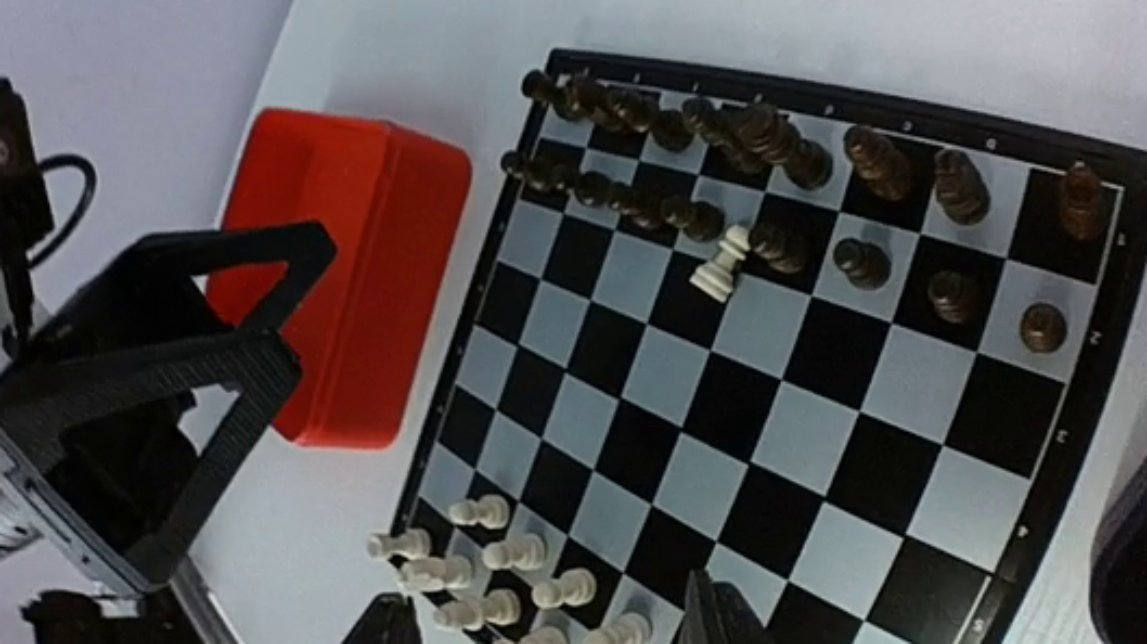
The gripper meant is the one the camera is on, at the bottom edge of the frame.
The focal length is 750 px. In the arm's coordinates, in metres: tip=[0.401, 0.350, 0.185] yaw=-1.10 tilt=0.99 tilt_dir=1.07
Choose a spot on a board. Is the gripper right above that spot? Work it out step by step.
Board: at (861, 460)
Where the gripper would land: (891, 517)
Error right in the picture ≈ -0.009 m
Error up in the picture ≈ 0.020 m
Picture right, in the arm's axes = (cos(yaw), sin(yaw)) = (cos(-1.10), sin(-1.10)) = (0.454, -0.891)
Picture up, in the arm's axes = (-sin(yaw), cos(yaw)) = (0.891, 0.454)
Move = error right × picture right + error up × picture up = -0.009 × (0.454, -0.891) + 0.020 × (0.891, 0.454) = (0.014, 0.017) m
New position = tip + move = (0.401, 0.350) + (0.014, 0.017) = (0.415, 0.367) m
Distance to move = √(0.014² + 0.017²) = 0.022 m
Lined up (within 0.02 m)? 0.022 ≥ 0.02, so no
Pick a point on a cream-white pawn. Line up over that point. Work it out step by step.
Cream-white pawn: at (519, 549)
Where the gripper would land: (891, 517)
Error right in the picture ≈ -0.153 m
Error up in the picture ≈ -0.011 m
Picture right, in the arm's axes = (cos(yaw), sin(yaw)) = (cos(-1.10), sin(-1.10)) = (0.454, -0.891)
Picture up, in the arm's axes = (-sin(yaw), cos(yaw)) = (0.891, 0.454)
Move = error right × picture right + error up × picture up = -0.153 × (0.454, -0.891) + (-0.011) × (0.891, 0.454) = (-0.079, 0.131) m
New position = tip + move = (0.401, 0.350) + (-0.079, 0.131) = (0.322, 0.481) m
Distance to move = √((-0.079)² + 0.131²) = 0.153 m
Lined up already (within 0.02 m)? 0.153 ≥ 0.02, so no
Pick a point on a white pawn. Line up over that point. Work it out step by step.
White pawn: at (629, 634)
Where the gripper would land: (891, 517)
Error right in the picture ≈ -0.100 m
Error up in the picture ≈ -0.042 m
Picture right, in the arm's axes = (cos(yaw), sin(yaw)) = (cos(-1.10), sin(-1.10)) = (0.454, -0.891)
Picture up, in the arm's axes = (-sin(yaw), cos(yaw)) = (0.891, 0.454)
Move = error right × picture right + error up × picture up = -0.100 × (0.454, -0.891) + (-0.042) × (0.891, 0.454) = (-0.083, 0.070) m
New position = tip + move = (0.401, 0.350) + (-0.083, 0.070) = (0.318, 0.420) m
Distance to move = √((-0.083)² + 0.070²) = 0.109 m
Lined up already (within 0.02 m)? 0.109 ≥ 0.02, so no
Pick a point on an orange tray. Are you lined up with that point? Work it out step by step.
Orange tray: at (384, 185)
Where the gripper would land: (891, 517)
Error right in the picture ≈ -0.221 m
Error up in the picture ≈ 0.165 m
Picture right, in the arm's axes = (cos(yaw), sin(yaw)) = (cos(-1.10), sin(-1.10)) = (0.454, -0.891)
Picture up, in the arm's axes = (-sin(yaw), cos(yaw)) = (0.891, 0.454)
Move = error right × picture right + error up × picture up = -0.221 × (0.454, -0.891) + 0.165 × (0.891, 0.454) = (0.047, 0.272) m
New position = tip + move = (0.401, 0.350) + (0.047, 0.272) = (0.448, 0.622) m
Distance to move = √(0.047² + 0.272²) = 0.276 m
Lined up (within 0.02 m)? 0.276 ≥ 0.02, so no
